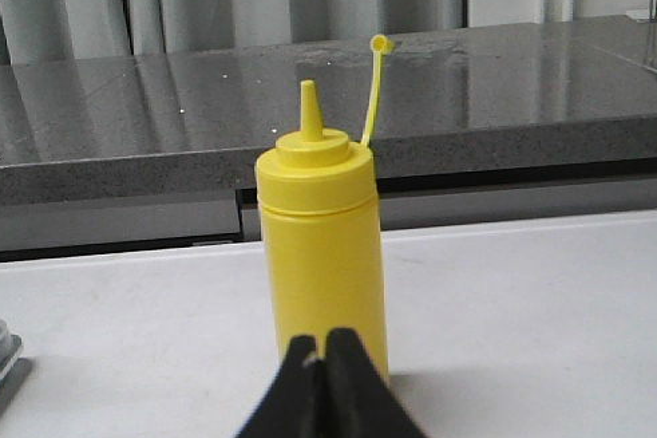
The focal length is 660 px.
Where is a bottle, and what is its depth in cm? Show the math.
Position in the image: (319, 202)
Edges: (259, 205), (378, 207)
Size in the image = sqrt((378 - 259)**2 + (207 - 205)**2) = 119 px
True size ~ 6.0 cm
Depth = focal length * true size / size in the image = 660 * 6.0 / 119 = 33.3 cm
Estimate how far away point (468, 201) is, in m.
0.62
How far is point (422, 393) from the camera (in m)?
0.41
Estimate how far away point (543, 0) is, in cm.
113.4
